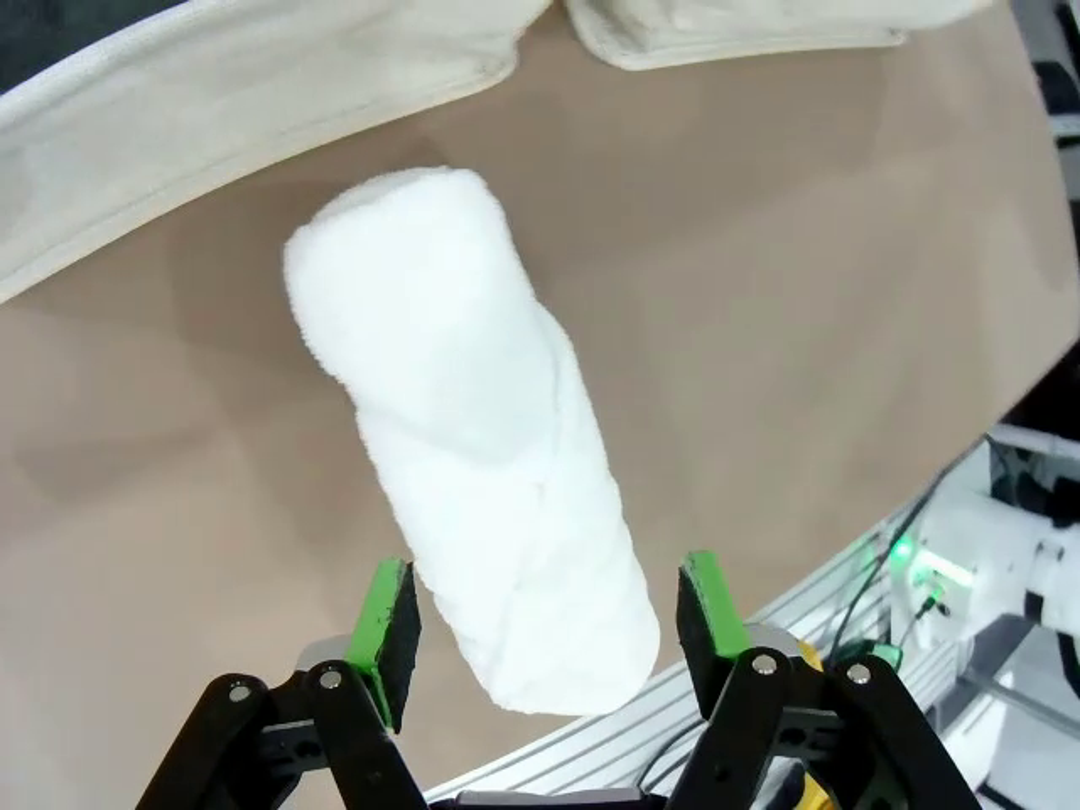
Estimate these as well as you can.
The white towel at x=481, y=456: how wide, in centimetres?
8.0 centimetres

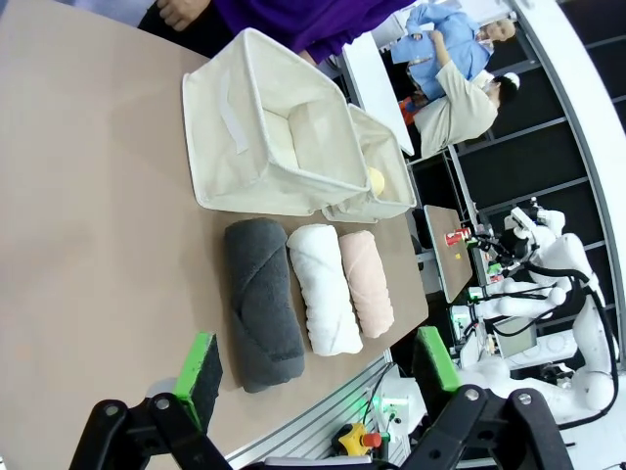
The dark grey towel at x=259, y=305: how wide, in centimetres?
7.8 centimetres

